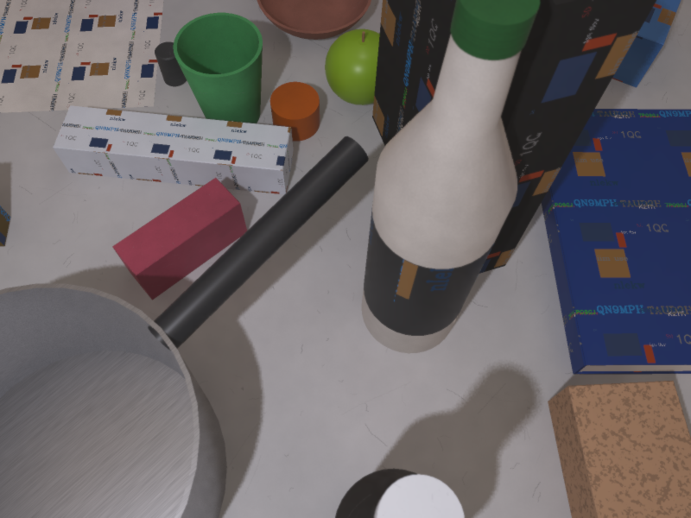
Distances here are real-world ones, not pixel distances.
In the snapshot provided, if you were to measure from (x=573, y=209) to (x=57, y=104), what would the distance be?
0.485m

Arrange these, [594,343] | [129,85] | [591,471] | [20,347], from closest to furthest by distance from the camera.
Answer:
[591,471]
[20,347]
[594,343]
[129,85]

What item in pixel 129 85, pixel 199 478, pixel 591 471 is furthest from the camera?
pixel 129 85

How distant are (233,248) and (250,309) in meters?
0.126

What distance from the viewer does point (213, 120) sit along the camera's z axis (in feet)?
1.727

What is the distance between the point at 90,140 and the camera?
514 millimetres

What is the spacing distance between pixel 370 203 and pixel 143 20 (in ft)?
1.060

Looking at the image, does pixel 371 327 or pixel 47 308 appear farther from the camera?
pixel 371 327

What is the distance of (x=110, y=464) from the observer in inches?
16.83

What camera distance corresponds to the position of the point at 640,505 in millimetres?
382

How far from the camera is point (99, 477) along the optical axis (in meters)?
0.423

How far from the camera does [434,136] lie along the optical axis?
0.914 feet

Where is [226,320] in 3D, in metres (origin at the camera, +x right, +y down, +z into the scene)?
(-0.095, 0.049, 0.483)

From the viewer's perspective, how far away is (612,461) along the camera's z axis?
1.293 ft

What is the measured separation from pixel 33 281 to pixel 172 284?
114mm

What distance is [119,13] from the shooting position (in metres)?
0.637

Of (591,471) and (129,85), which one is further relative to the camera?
(129,85)

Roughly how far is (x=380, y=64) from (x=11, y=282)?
1.160 feet

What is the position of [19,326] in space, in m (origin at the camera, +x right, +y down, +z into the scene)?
(-0.217, 0.045, 0.403)

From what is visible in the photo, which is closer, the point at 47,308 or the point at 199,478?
the point at 199,478

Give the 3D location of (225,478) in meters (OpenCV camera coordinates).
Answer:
(-0.085, 0.155, 0.427)

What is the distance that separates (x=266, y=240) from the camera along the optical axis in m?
0.371

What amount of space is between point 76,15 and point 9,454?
447 mm
